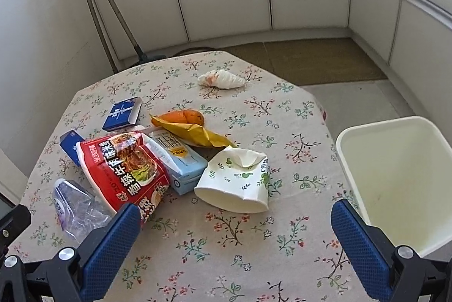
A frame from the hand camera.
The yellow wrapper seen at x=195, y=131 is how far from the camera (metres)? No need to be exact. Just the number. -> 0.30
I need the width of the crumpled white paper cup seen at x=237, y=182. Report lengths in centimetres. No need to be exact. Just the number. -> 8
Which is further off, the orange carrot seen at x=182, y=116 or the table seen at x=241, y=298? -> orange carrot
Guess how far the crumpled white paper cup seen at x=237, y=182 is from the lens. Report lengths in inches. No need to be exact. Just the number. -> 11
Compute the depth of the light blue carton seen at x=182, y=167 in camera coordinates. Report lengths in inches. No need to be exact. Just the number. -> 11
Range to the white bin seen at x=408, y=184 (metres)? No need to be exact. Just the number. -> 0.40
